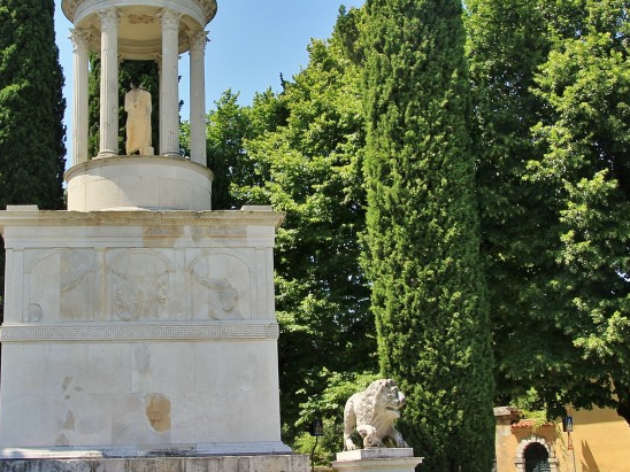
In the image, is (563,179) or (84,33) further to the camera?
(563,179)

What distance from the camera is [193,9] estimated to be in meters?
15.2

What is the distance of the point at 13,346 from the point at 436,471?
9.40 metres

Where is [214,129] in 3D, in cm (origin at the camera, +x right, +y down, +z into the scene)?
(-304, -322, 2776)

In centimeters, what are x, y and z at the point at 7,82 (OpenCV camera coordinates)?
(-736, -368, 2162)

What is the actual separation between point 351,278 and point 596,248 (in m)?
6.15

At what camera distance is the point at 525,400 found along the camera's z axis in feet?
75.2

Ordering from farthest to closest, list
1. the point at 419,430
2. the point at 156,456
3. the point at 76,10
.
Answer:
1. the point at 419,430
2. the point at 76,10
3. the point at 156,456

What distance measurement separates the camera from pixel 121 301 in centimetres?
1297

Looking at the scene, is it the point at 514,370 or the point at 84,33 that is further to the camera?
the point at 514,370

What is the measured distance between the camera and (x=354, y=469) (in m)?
11.5

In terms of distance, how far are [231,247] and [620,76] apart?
11210mm

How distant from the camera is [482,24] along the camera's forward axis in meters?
23.0

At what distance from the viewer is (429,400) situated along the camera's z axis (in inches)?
746

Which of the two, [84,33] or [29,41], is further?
[29,41]

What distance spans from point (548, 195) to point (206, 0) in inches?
387

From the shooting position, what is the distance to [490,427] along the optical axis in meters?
19.2

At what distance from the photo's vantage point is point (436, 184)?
20.1 meters

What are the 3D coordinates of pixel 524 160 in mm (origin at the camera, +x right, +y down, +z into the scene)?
(4860, -1780, 22001)

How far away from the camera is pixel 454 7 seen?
70.6 ft

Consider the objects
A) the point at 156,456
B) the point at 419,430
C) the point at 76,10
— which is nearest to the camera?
the point at 156,456

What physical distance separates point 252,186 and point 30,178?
689 centimetres

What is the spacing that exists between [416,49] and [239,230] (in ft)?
30.2
